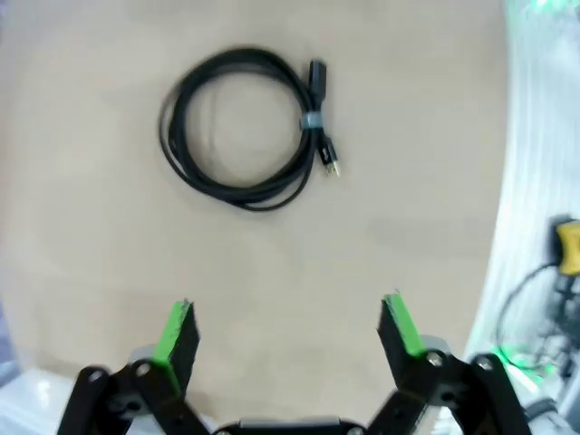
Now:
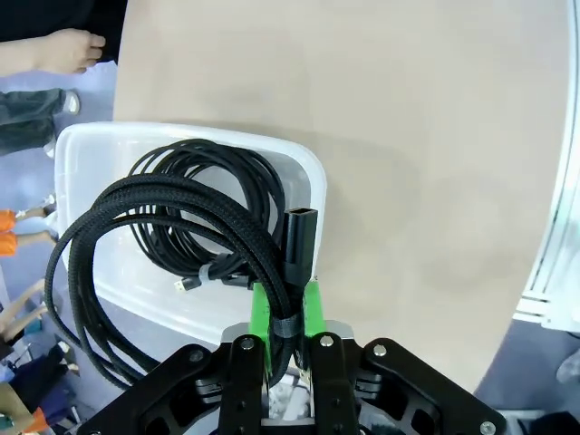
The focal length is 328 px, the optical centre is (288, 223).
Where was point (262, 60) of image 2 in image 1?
[137, 326]
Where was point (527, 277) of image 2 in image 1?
out of view
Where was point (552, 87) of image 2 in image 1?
[457, 319]
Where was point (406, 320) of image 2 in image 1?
out of view
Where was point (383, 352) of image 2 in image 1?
on the gripper
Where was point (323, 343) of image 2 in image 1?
on the gripper
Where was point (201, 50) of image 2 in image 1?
[74, 303]
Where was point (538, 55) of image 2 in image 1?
[447, 291]
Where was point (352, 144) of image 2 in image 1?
[242, 401]
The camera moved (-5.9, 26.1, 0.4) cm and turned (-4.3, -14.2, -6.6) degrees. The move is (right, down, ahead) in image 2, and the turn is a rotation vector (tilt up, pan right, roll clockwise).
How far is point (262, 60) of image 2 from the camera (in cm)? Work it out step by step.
In image 1: (137, 326)
Lens distortion: too large to triangulate
Depth by eye ≈ 35.0 cm
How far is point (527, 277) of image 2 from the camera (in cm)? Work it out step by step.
In image 1: out of view, so can't triangulate
Depth by eye ≈ 32.6 cm
